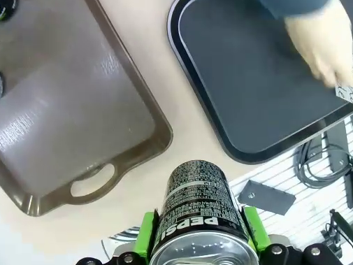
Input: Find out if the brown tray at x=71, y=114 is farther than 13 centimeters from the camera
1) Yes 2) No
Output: 1) Yes
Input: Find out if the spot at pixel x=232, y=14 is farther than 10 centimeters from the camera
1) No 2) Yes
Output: 2) Yes
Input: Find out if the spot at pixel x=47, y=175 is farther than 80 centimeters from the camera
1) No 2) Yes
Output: 1) No
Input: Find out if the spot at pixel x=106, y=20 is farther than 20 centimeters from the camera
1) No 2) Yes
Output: 2) Yes
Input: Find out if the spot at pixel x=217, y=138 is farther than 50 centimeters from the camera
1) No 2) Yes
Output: 1) No
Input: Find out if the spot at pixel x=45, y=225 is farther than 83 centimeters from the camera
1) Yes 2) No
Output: 2) No
